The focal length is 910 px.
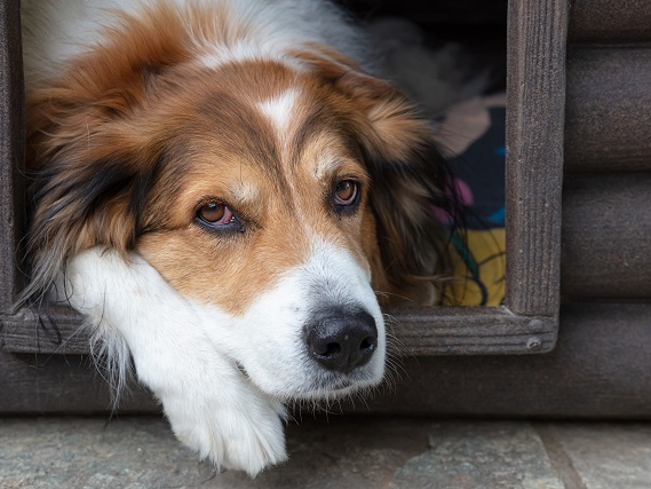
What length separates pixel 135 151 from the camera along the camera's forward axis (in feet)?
7.39

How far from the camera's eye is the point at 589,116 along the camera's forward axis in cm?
231

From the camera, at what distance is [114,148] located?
224cm

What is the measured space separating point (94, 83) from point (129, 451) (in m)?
0.96

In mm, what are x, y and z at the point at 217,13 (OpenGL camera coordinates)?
(-299, 642, -2539)

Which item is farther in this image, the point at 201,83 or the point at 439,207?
the point at 439,207

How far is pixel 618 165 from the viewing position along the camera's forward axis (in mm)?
2406

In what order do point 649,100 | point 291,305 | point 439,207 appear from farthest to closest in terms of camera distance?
point 439,207 → point 649,100 → point 291,305

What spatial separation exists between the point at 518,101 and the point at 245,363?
2.94 ft

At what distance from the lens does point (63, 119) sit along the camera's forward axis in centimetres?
233

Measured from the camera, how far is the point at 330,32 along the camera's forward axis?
309cm

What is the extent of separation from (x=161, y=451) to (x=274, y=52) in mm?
1129

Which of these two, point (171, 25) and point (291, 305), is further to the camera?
point (171, 25)

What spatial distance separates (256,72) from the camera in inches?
91.1

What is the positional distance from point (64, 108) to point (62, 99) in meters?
0.02

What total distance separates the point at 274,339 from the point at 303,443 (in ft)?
1.75

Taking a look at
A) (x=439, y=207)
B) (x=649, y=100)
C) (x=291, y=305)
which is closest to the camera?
(x=291, y=305)

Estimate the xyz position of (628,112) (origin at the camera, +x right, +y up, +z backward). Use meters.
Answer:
(0.77, 0.33, -2.33)

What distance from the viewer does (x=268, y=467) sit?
7.14 feet

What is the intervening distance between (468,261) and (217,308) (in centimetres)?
114

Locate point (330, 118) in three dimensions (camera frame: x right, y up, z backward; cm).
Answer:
(1, 32, -233)

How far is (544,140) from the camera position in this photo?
2.20m

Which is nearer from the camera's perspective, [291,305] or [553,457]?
[291,305]
